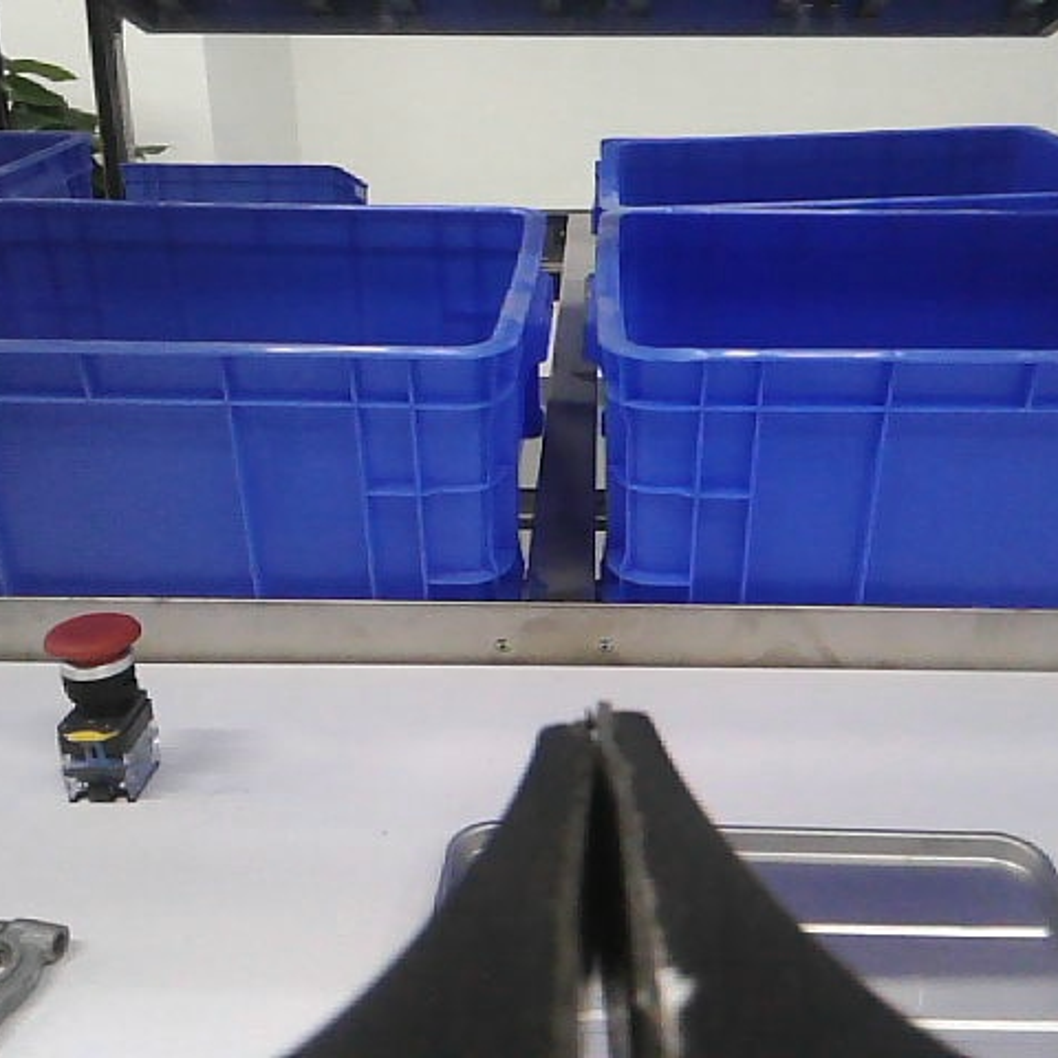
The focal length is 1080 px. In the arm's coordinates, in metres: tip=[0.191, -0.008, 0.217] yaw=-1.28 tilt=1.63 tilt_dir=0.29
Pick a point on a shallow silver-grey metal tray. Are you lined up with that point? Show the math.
Shallow silver-grey metal tray: at (964, 926)
Spot straight below the gripper: below the image
Offset right in the image: about 0.128 m
Offset up in the image: about 0.232 m
Image right, in the arm's axes = (cos(yaw), sin(yaw)) = (cos(-1.28), sin(-1.28)) = (0.287, -0.958)
Image up, in the arm's axes = (-sin(yaw), cos(yaw)) = (0.958, 0.287)
Move = offset right * image right + offset up * image up = 0.128 * (0.287, -0.958) + 0.232 * (0.958, 0.287) = (0.259, -0.056) m
New position = tip + move = (0.191, -0.008) + (0.259, -0.056) = (0.450, -0.064) m
Length of the move = sqrt(0.259^2 + (-0.056)^2) = 0.265 m
Lined up (within 0.02 m)? 0.265 >= 0.02, so no
